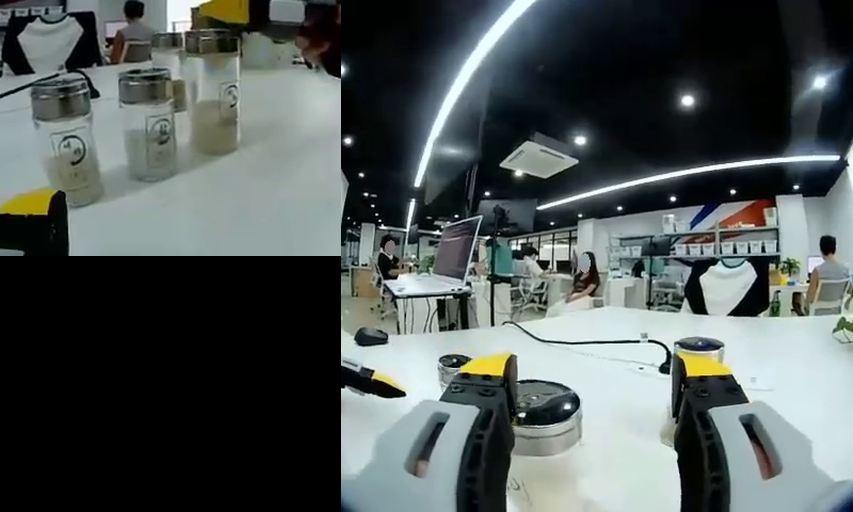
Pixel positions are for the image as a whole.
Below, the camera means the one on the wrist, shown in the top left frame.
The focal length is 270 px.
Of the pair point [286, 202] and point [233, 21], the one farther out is point [233, 21].
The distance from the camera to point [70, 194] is 179 mm.
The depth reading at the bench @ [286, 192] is 187 mm.
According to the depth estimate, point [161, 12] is 4208 mm from the camera.
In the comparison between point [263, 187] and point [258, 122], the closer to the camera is point [263, 187].
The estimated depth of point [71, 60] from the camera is 1064 mm.
